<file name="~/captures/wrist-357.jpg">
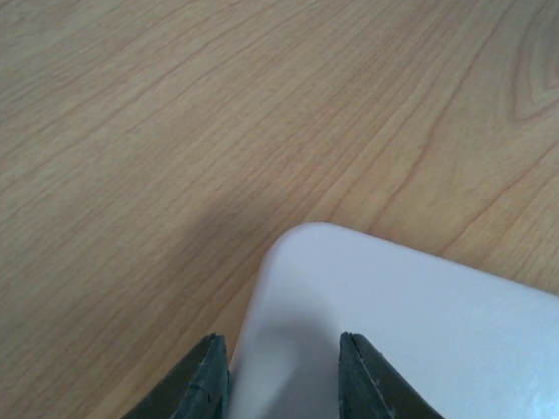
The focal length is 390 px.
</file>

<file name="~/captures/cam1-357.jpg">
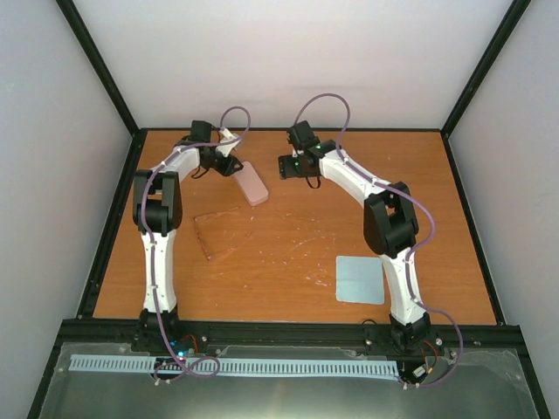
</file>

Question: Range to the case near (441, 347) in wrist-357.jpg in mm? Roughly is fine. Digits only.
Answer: 101

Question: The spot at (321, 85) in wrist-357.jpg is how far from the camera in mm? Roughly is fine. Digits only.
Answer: 155

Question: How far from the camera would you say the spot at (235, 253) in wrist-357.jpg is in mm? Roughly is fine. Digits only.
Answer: 130

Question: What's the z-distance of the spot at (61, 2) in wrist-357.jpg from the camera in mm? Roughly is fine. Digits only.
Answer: 148

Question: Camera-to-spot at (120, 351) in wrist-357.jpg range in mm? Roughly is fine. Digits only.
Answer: 116

